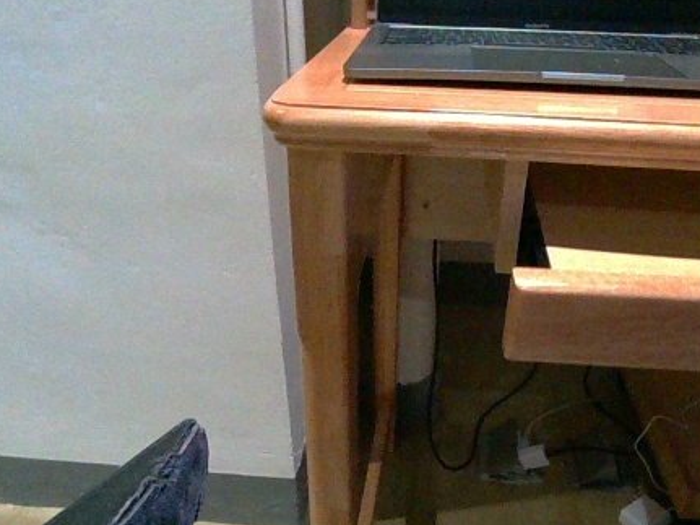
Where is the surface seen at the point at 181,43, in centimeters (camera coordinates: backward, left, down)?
(-67.5, 16.6, -21.6)

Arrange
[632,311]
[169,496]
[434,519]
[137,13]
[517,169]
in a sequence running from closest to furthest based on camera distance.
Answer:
[169,496]
[632,311]
[517,169]
[137,13]
[434,519]

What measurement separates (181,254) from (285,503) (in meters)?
0.422

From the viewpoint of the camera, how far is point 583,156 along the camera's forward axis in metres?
0.358

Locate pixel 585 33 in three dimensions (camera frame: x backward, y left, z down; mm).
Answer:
(-568, -207, -201)

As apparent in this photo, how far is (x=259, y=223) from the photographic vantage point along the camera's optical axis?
2.479ft

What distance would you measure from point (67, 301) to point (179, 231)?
188 mm

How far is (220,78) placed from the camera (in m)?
0.688

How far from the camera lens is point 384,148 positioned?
37.6 centimetres

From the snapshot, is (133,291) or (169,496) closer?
(169,496)

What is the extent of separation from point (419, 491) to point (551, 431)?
29.3 cm

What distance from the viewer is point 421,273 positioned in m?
0.992

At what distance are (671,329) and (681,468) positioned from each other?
0.818m

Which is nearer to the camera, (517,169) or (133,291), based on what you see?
(517,169)

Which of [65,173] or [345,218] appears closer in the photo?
[345,218]

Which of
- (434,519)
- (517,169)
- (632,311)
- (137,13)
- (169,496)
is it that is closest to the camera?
(169,496)

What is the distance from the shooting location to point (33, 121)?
2.397ft

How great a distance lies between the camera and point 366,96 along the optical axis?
39.3 cm

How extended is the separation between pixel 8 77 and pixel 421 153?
1.747ft

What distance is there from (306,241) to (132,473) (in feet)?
1.121

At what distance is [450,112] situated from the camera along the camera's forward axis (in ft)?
1.198

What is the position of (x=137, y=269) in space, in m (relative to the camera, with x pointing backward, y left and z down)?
(-0.801, 0.253, 0.009)

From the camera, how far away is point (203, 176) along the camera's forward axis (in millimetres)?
736
